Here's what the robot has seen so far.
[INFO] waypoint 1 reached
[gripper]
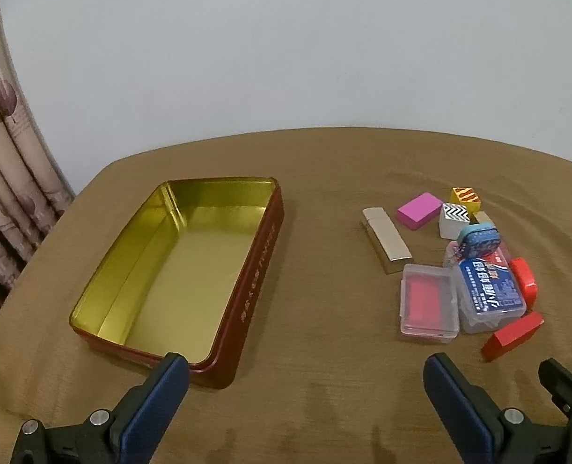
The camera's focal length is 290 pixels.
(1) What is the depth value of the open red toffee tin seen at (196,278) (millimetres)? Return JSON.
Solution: {"value_mm": 287}
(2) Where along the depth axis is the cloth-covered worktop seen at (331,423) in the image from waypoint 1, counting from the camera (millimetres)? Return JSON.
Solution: {"value_mm": 168}
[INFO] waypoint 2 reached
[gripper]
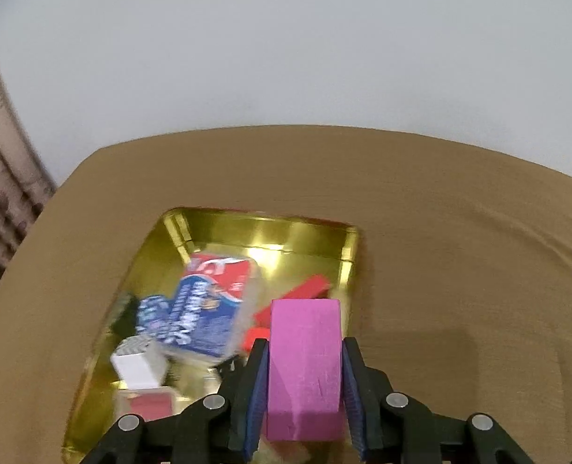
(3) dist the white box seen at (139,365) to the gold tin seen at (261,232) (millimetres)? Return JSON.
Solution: {"value_mm": 153}
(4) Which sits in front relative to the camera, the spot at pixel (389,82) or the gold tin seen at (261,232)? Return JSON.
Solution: {"value": "gold tin seen at (261,232)"}
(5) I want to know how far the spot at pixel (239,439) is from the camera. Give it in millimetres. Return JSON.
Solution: {"value_mm": 61}
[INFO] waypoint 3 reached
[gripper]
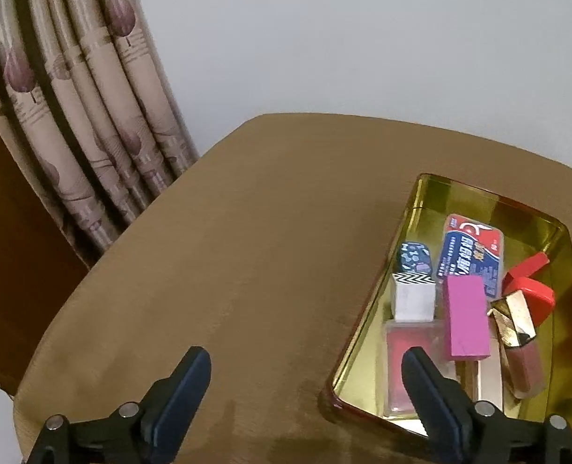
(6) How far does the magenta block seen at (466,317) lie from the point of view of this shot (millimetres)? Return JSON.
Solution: {"value_mm": 164}
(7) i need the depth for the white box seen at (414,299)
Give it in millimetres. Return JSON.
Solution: {"value_mm": 193}
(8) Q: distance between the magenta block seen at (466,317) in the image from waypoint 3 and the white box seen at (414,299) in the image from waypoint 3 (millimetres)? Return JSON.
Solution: {"value_mm": 42}
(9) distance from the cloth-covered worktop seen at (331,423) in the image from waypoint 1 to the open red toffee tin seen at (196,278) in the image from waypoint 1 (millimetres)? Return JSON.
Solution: {"value_mm": 192}
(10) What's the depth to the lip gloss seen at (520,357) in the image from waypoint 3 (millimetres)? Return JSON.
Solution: {"value_mm": 145}
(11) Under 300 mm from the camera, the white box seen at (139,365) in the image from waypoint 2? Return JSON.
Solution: {"value": true}
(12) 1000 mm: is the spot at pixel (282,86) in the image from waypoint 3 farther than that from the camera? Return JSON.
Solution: {"value": false}
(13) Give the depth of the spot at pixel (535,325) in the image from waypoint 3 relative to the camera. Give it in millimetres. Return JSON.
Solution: {"value_mm": 167}
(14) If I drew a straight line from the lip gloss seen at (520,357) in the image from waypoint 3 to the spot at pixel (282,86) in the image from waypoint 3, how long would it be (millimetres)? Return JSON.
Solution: {"value_mm": 636}
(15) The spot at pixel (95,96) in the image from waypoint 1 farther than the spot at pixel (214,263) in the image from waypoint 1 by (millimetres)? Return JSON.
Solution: {"value_mm": 283}
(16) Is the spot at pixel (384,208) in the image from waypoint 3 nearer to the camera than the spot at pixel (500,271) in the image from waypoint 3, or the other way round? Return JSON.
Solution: {"value": "spot at pixel (500,271) in the image from waypoint 3"}
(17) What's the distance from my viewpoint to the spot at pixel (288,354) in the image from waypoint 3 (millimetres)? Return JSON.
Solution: {"value_mm": 219}
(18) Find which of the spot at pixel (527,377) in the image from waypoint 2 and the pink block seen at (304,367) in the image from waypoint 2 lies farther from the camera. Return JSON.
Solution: {"value": "spot at pixel (527,377) in the image from waypoint 2"}
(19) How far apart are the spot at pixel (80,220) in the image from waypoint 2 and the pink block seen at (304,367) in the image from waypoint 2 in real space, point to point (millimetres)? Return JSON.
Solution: {"value_mm": 429}
